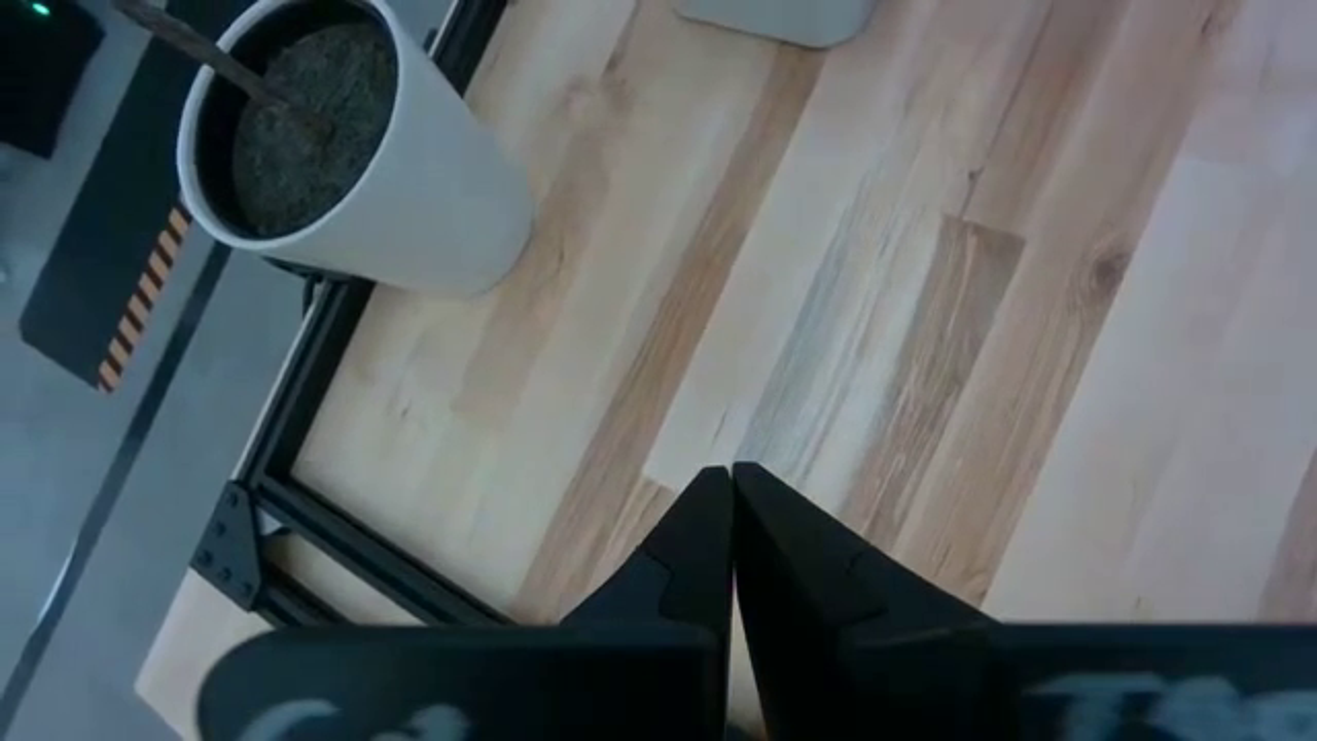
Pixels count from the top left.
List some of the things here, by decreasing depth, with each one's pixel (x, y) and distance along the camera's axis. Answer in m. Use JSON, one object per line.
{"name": "black metal frame", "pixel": [264, 503], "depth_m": 0.415}
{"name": "white plant pot", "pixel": [439, 206], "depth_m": 0.324}

